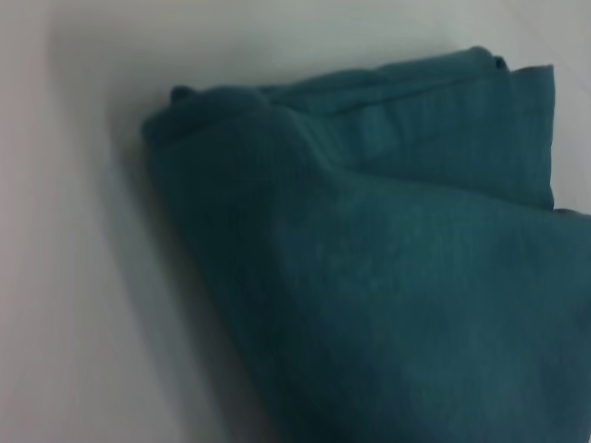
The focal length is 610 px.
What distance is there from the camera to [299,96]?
8.72 inches

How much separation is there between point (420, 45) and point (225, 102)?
0.631 feet

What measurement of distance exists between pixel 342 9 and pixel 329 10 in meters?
0.011

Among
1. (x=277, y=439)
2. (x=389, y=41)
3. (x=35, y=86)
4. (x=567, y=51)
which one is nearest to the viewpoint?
(x=35, y=86)

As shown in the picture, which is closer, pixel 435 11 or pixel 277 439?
pixel 277 439

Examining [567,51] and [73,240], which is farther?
[567,51]

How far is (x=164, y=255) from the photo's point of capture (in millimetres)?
177

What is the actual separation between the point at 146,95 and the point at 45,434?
0.313ft

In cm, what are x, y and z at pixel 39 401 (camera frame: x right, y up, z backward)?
(-6.0, -4.2, -14.3)

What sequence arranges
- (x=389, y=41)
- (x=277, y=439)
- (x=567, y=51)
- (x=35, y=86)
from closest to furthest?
1. (x=35, y=86)
2. (x=277, y=439)
3. (x=389, y=41)
4. (x=567, y=51)

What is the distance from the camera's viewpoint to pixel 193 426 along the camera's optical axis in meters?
0.177

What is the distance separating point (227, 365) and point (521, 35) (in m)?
0.388

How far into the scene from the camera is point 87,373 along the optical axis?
15.3 centimetres

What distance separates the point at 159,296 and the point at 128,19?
0.267 feet

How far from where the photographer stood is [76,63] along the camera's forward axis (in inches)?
6.42

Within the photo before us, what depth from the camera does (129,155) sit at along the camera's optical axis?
172 mm

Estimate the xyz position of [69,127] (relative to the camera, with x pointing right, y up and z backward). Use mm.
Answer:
(-59, 25, -159)

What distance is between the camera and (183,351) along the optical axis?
0.583ft

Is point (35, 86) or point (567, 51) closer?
point (35, 86)

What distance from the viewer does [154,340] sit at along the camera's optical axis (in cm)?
17.0

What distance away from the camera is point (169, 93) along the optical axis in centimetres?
18.7

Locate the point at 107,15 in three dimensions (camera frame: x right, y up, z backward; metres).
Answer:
(-0.053, 0.058, -0.173)

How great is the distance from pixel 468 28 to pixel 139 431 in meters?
0.321
